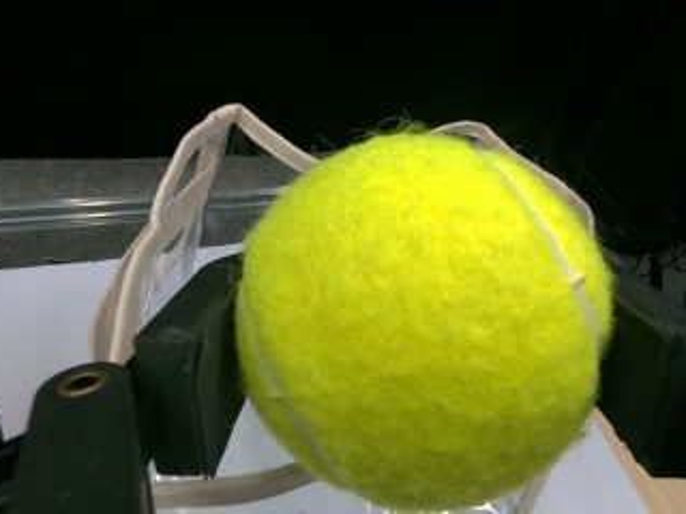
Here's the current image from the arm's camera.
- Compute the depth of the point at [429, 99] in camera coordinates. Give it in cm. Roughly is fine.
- I'd say 123 centimeters.
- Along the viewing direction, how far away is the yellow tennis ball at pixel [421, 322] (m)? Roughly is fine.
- Depth: 0.06 meters.
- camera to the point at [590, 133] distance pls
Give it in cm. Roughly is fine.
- Roughly 131 centimeters from the viewpoint.
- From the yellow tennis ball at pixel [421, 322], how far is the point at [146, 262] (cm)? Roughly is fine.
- 12 centimeters
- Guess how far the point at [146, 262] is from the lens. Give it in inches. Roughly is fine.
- Estimated at 6 inches.
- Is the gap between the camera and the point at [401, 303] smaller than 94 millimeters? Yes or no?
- Yes.
